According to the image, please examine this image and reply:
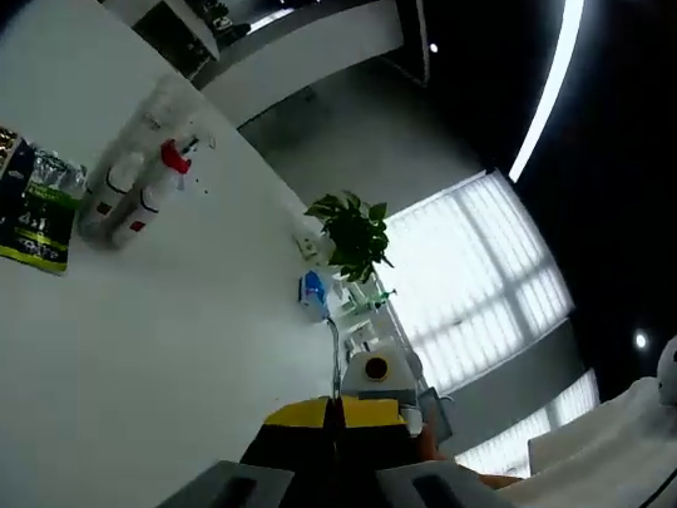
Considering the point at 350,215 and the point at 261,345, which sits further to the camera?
the point at 350,215

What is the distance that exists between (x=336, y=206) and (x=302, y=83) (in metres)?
2.100

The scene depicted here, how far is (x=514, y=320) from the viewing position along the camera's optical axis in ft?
6.649

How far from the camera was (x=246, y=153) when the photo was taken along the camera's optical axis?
37.94 inches

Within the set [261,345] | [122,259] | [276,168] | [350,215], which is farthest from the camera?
[276,168]

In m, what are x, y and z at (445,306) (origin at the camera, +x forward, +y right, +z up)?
(2.223, 0.971, -0.460)

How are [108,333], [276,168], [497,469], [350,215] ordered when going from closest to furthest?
[108,333] → [350,215] → [497,469] → [276,168]

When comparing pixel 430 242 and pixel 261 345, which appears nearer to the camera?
pixel 261 345

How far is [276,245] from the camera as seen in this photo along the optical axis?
79.1 centimetres

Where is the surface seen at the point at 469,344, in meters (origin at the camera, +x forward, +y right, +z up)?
(2.076, 1.187, -0.786)

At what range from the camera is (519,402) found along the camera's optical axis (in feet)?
5.826

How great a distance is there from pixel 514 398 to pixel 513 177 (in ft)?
6.787

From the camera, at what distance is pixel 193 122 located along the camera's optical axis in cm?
21.0

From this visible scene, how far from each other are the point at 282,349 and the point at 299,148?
2.901 m

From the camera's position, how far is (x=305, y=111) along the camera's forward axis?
3.115 meters

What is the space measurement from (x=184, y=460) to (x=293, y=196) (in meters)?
1.419

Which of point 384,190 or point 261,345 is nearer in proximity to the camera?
point 261,345

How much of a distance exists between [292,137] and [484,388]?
11.306 ft

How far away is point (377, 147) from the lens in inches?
108.99

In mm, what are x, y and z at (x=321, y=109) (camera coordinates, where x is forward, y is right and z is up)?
(3068, -203, 1873)

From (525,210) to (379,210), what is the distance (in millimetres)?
2176

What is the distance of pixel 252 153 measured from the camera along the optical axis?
3.498 ft

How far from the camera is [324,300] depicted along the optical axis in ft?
2.457
